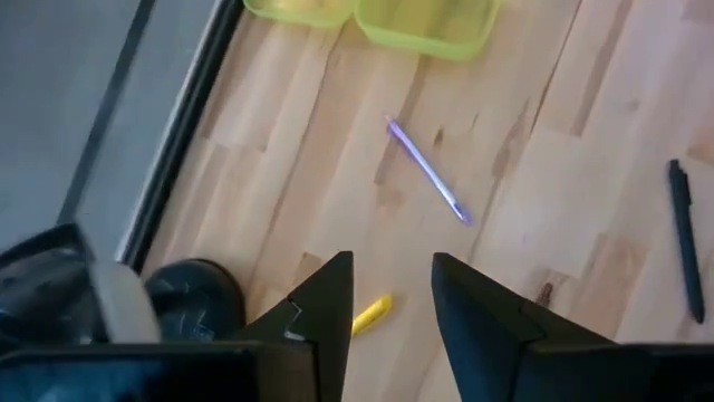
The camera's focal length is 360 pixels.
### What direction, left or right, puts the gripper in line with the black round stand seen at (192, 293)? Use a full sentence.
The side of the gripper that the black round stand seen at (192, 293) is on is the left.

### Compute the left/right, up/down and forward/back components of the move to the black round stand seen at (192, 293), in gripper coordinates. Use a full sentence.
Using the gripper's own axes, the move from the fingertips to the black round stand seen at (192, 293) is 19.2 cm to the left, 16.7 cm down and 23.5 cm forward.

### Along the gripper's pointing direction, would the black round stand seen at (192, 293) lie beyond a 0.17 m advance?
yes

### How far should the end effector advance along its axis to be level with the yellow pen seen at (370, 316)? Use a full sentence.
The axial distance from the jaws to the yellow pen seen at (370, 316) is 20.9 cm.

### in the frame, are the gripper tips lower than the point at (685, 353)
No.

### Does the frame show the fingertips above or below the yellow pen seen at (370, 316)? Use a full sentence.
In the frame, the fingertips are above the yellow pen seen at (370, 316).

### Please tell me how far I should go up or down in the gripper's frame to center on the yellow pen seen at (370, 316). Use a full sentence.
The TCP, moving up or down in gripper coordinates to center on the yellow pen seen at (370, 316), needs to go 17.7 cm down.

